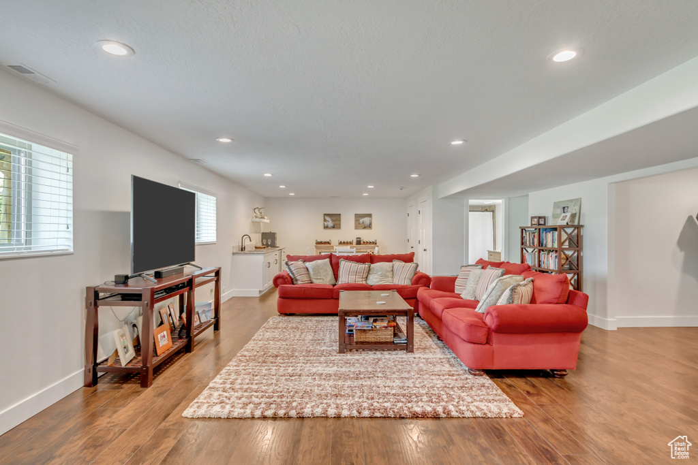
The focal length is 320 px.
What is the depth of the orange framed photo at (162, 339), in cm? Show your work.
Edge pixels: (160, 325), (164, 352)
True size ≈ 25.6 cm
Size in pixels = sqrt((164 - 160)^2 + (352 - 325)^2) = 27 px
Distance from the camera = focal length * true size / size in pixels = 320 * 25.6 / 27 = 303.4 cm
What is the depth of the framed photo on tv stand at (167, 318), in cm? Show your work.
Edge pixels: (164, 307), (171, 330)
True size ≈ 26.3 cm
Size in pixels = sqrt((171 - 164)^2 + (330 - 307)^2) = 24 px
Distance from the camera = focal length * true size / size in pixels = 320 * 26.3 / 24 = 350.7 cm
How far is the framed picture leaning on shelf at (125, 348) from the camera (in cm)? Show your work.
Edge pixels: (116, 329), (125, 365)
True size ≈ 33.4 cm
Size in pixels = sqrt((125 - 116)^2 + (365 - 329)^2) = 37 px
Distance from the camera = focal length * true size / size in pixels = 320 * 33.4 / 37 = 288.9 cm
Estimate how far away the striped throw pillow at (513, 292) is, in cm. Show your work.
Edge pixels: (499, 298), (531, 298)
True size ≈ 30.1 cm
Size in pixels = 531 - 499 = 32 px
Distance from the camera = focal length * true size / size in pixels = 320 * 30.1 / 32 = 301.0 cm
